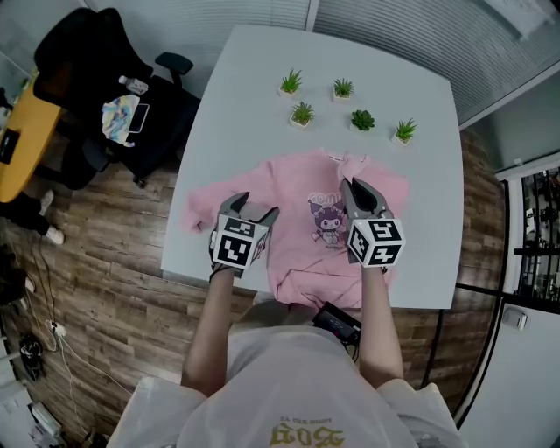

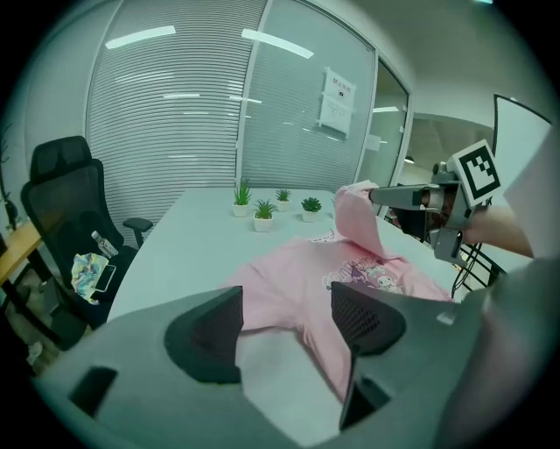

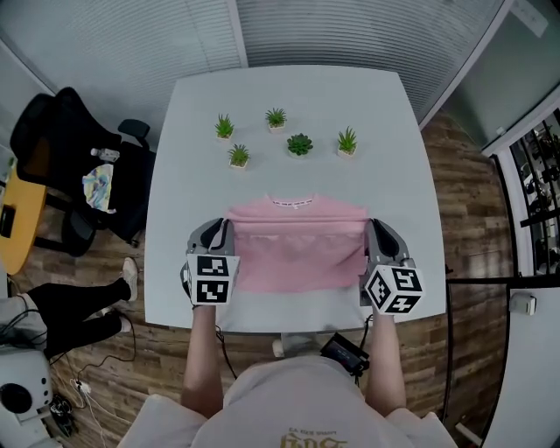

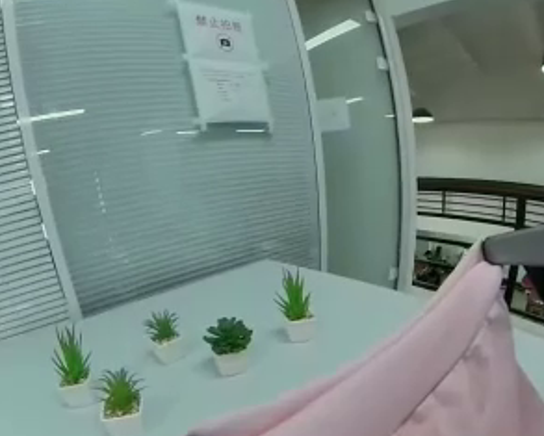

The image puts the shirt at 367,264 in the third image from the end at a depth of 12 inches.
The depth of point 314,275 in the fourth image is 33 inches.
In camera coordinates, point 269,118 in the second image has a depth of 28 inches.
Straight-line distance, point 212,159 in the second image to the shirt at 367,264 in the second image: 35 inches.
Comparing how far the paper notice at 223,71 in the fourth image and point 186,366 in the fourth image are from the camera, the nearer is point 186,366 in the fourth image.
